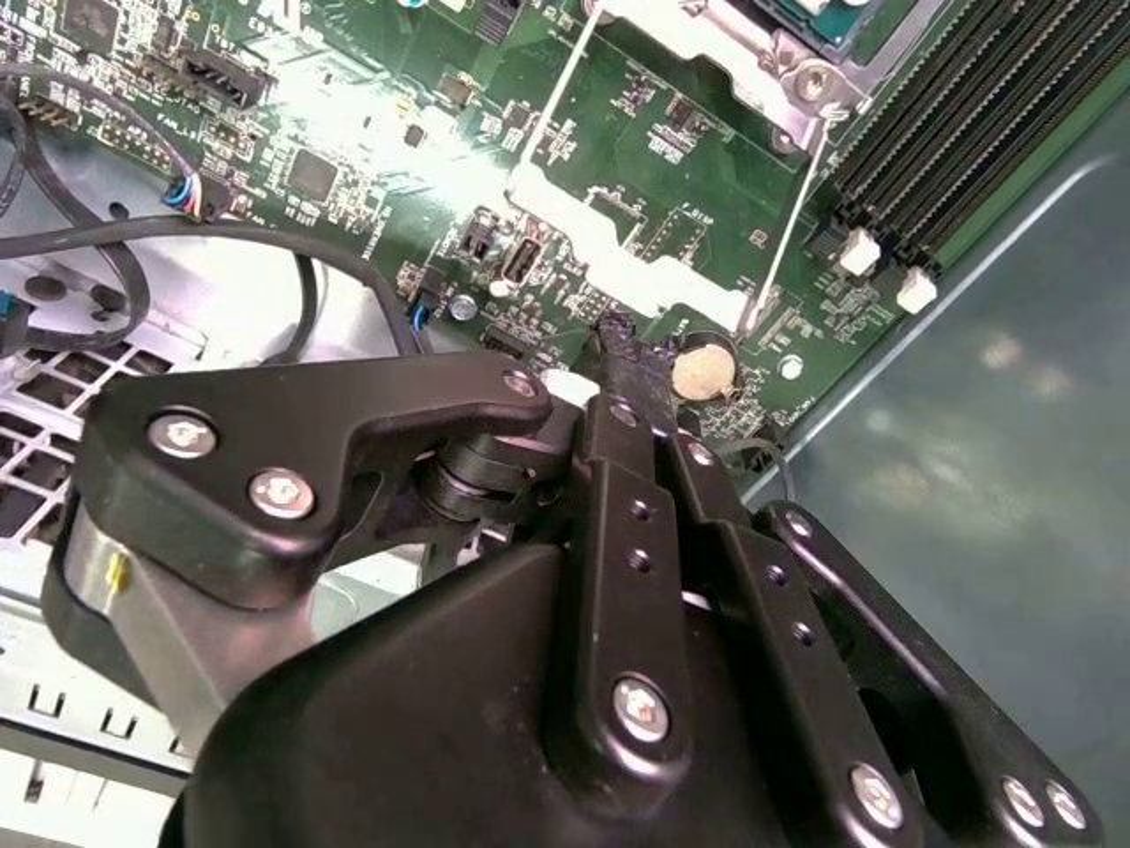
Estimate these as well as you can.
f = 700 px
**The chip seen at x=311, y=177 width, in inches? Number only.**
0.5

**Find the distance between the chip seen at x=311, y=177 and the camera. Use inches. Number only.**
7.3

